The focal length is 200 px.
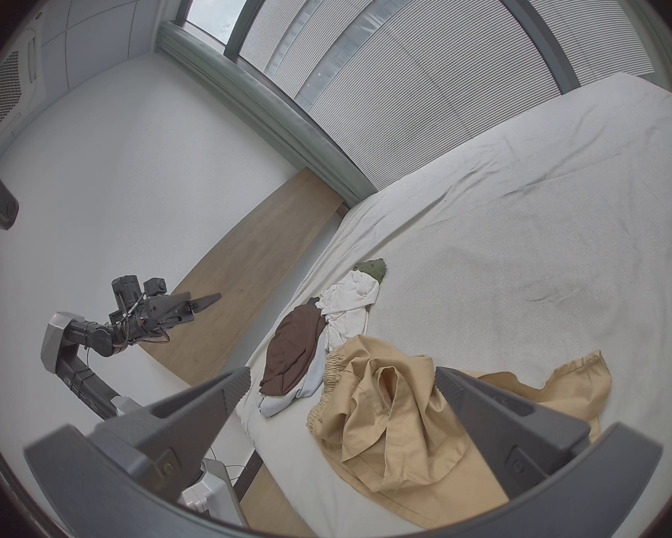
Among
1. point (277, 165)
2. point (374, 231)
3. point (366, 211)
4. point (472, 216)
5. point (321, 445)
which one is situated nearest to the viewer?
point (321, 445)

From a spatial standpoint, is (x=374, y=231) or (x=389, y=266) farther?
(x=374, y=231)

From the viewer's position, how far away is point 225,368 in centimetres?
81.9

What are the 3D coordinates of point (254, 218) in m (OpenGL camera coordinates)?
(-0.471, 0.289, -1.089)

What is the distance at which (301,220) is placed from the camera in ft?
4.11

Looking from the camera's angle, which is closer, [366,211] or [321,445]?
[321,445]

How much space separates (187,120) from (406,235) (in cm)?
159.9

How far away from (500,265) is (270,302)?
3.304 feet

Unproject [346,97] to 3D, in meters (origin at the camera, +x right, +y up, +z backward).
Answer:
(0.057, 1.085, -1.027)

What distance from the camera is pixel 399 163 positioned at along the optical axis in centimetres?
119.2

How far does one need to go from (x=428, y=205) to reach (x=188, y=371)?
1.20m

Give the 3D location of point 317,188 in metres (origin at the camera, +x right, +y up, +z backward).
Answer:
(-0.139, 0.585, -1.391)

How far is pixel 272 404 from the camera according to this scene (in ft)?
1.47

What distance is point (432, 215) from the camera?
57.5cm

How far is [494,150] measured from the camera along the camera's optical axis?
534 millimetres

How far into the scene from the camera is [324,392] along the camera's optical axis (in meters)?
0.34

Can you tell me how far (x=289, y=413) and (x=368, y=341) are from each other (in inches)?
11.59

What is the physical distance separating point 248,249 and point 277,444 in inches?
35.43

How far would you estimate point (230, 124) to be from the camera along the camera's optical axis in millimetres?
1186

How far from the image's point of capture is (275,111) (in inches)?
42.56

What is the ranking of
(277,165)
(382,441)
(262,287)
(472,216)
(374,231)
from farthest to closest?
(277,165)
(262,287)
(374,231)
(472,216)
(382,441)

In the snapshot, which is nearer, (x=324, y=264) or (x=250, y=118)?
(x=324, y=264)

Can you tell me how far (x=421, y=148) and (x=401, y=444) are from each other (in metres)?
1.37
